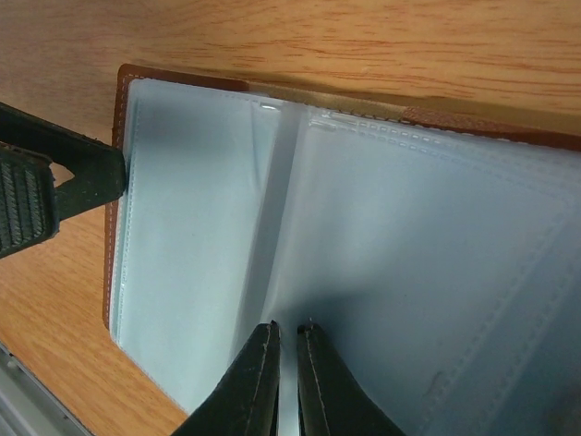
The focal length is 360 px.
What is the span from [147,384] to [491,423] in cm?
12.4

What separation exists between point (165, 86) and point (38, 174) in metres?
0.052

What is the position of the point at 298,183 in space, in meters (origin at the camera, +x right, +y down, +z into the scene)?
(0.002, -0.008, 0.086)

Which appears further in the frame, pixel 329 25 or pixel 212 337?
pixel 212 337

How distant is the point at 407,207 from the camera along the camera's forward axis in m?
0.074

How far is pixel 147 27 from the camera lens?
119mm

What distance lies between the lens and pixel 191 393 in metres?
0.116

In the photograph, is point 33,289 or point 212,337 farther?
point 33,289

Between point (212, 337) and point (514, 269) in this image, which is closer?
point (514, 269)

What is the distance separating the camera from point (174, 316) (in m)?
0.116

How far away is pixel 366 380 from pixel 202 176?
0.219 feet

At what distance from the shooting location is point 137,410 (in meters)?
0.150

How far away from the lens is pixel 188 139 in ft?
0.336

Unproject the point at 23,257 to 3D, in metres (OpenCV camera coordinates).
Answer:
(-0.144, 0.021, 0.193)

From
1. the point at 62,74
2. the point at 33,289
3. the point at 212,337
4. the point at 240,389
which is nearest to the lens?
the point at 240,389

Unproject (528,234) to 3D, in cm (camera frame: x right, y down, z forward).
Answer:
(4.2, 0.3, 6.3)

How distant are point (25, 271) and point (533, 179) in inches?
9.05

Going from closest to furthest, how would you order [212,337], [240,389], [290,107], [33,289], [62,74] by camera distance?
[240,389]
[290,107]
[212,337]
[62,74]
[33,289]

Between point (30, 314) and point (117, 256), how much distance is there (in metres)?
0.110

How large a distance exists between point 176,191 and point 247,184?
0.027 meters

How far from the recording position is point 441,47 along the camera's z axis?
73 mm

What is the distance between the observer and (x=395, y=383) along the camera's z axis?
0.080m

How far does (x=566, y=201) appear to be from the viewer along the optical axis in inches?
2.38
